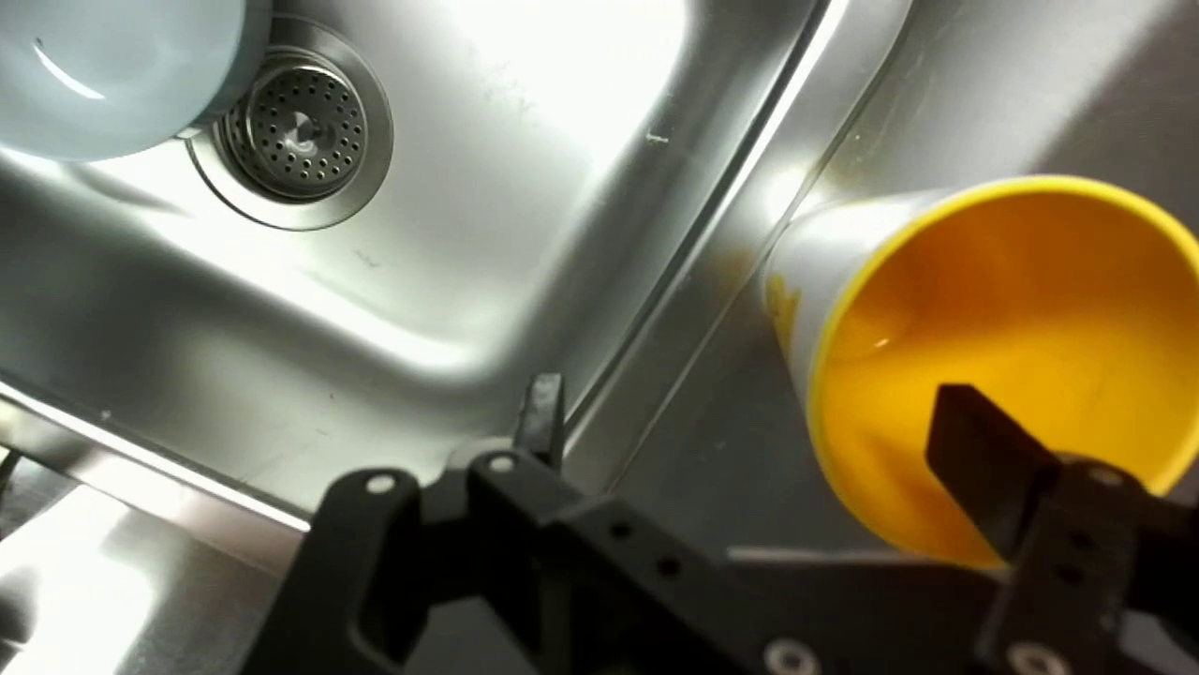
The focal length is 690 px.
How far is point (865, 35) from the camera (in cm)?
25.2
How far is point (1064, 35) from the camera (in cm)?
25.3
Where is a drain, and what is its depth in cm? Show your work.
Position in the image: (293, 157)
Endpoints: (247, 215), (358, 58)
Apparent span = √((358 − 247)² + (215 − 58)²) = 192 px
Physical span ≈ 11.4 cm
Distance from the camera = focal length × physical span / apparent span = 690 × 11.4 / 192 = 41.0 cm
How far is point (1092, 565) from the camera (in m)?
0.086
